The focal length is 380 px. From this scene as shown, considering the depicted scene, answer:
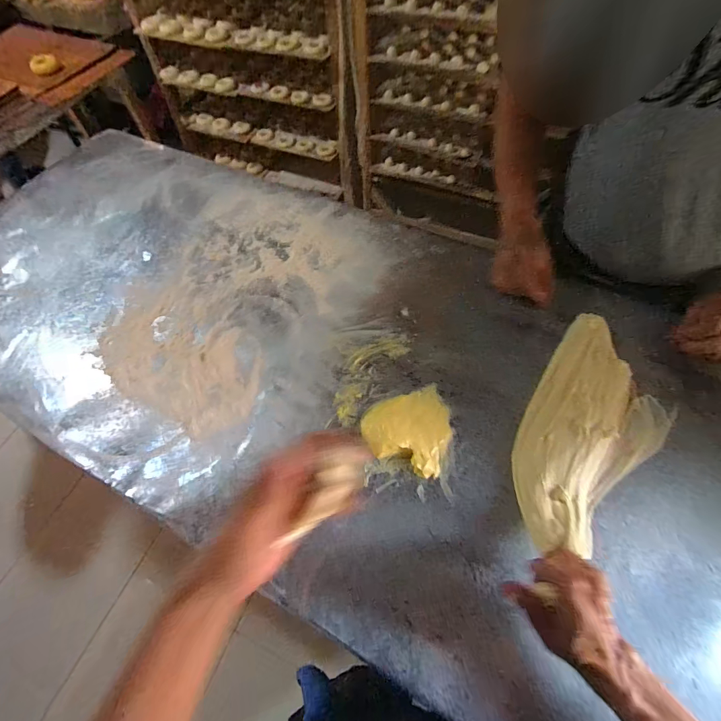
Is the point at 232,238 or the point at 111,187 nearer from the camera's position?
the point at 232,238

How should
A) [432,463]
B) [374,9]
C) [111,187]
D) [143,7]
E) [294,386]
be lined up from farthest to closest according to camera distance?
[143,7] → [374,9] → [111,187] → [294,386] → [432,463]

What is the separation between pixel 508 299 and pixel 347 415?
32.3 centimetres

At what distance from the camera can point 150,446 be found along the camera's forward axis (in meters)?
0.530

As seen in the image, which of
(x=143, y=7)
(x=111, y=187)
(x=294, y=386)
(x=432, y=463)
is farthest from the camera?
(x=143, y=7)

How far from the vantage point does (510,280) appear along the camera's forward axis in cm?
60.7

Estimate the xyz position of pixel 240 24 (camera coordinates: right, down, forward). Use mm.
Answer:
(-473, -1323, 1479)

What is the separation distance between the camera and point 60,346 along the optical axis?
0.625m

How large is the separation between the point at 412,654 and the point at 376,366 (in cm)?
35.5

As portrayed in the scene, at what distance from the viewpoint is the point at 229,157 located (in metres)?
2.024

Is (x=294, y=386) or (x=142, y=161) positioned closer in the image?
(x=294, y=386)

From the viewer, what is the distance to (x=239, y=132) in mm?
1789

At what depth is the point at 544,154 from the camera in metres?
0.674

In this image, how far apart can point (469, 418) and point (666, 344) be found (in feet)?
1.150

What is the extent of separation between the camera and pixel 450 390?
55.3 centimetres

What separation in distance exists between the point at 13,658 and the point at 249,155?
7.619 ft

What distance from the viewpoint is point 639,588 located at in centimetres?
42.0

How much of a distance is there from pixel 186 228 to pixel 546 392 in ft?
2.382

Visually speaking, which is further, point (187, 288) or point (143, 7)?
point (143, 7)

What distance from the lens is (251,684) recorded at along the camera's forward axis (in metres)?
0.547

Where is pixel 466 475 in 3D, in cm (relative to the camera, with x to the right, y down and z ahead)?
(13.8, 14.9, 48.9)

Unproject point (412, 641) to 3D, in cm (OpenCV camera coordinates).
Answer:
(5.7, 30.8, 41.2)

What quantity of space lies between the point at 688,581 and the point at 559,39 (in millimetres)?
830
